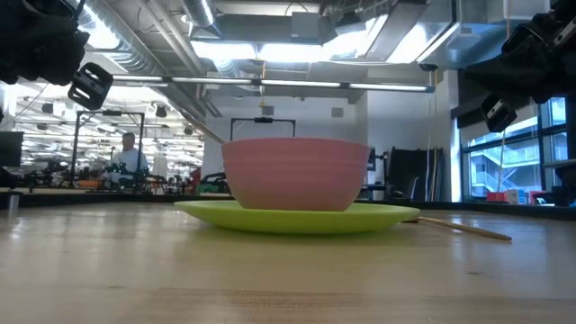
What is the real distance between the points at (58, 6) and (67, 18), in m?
0.01
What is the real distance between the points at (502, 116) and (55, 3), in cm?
60.8
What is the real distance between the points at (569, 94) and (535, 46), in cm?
7.8
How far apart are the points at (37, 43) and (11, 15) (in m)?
0.04
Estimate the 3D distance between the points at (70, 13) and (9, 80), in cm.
10.7
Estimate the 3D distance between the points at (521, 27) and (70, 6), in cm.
58.0
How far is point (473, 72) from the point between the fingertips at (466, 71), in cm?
1.0
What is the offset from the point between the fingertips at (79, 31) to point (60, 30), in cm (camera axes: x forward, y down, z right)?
-0.8, 0.2, -1.2
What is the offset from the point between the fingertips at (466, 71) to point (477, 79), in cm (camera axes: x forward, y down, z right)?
-0.2, 1.1, 1.3
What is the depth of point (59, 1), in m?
0.35
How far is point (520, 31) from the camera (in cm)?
39.6
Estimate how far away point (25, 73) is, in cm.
32.6
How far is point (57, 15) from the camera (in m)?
0.35
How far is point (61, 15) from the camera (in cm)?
35.7
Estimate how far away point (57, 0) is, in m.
0.35
